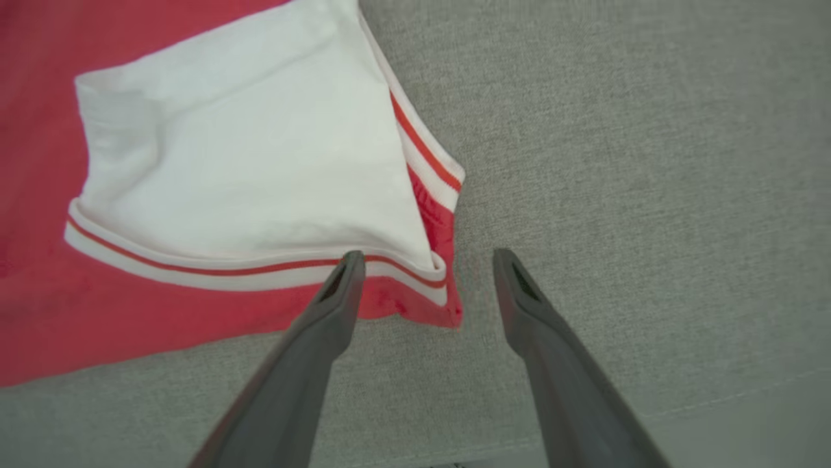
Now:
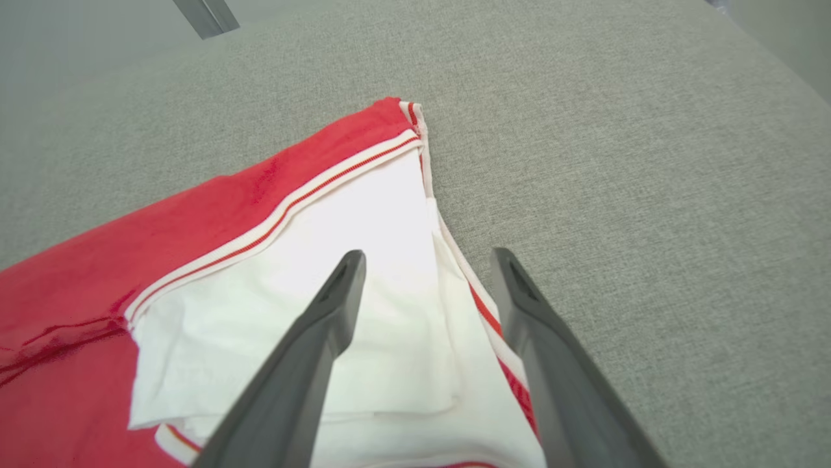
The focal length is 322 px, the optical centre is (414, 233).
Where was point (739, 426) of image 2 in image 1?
[639, 248]
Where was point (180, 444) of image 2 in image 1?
[86, 242]
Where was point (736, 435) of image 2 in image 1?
[634, 256]
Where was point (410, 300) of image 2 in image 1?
[320, 102]
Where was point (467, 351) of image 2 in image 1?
[379, 158]
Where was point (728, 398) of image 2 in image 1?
[636, 223]
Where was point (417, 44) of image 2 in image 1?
out of view
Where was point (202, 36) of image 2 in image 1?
out of view
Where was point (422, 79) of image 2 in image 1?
out of view
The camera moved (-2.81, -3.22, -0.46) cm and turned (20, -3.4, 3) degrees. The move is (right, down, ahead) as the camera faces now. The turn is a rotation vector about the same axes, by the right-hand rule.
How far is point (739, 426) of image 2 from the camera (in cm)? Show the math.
Same point in image 1: (639, 248)
Lens distortion: too large to triangulate
Estimated depth ≈ 12.0 cm
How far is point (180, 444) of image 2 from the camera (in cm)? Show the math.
Same point in image 1: (86, 242)
Lens distortion: too large to triangulate
Estimated depth ≈ 12.7 cm
